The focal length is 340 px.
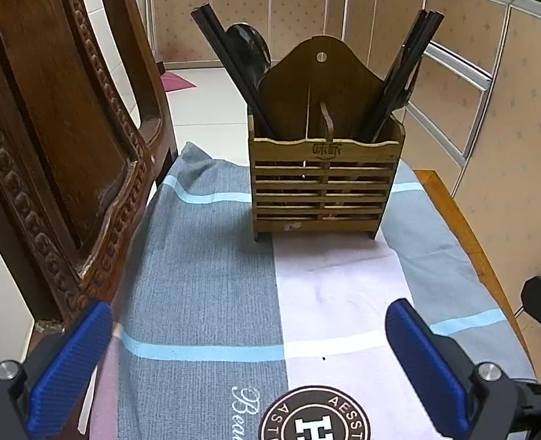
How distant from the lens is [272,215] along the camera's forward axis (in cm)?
34.5

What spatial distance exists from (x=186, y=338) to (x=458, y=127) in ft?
2.86

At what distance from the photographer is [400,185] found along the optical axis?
42.4cm

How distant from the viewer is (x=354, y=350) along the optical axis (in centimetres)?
26.7

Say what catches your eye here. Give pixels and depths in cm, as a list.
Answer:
- wooden slatted utensil holder [324,186]: 31.4 cm
- black spoon [249,47]: 26.7 cm

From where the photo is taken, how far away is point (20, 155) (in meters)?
0.15

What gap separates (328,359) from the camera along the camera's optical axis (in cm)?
26.2

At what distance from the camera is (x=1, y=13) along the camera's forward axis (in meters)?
0.12

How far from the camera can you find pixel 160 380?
0.24 m

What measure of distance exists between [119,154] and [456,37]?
36.33 inches

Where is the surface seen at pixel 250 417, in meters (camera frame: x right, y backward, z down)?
(-0.013, -0.227, 0.152)

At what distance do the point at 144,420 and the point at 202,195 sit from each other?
27.7 centimetres

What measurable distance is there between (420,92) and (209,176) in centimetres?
85.7

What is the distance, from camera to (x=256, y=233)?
0.36 m

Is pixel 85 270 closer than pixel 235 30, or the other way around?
pixel 85 270

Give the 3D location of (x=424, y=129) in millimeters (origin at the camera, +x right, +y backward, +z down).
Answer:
(509, -991, -290)

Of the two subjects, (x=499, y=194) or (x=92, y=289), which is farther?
(x=499, y=194)

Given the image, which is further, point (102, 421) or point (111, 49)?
point (111, 49)
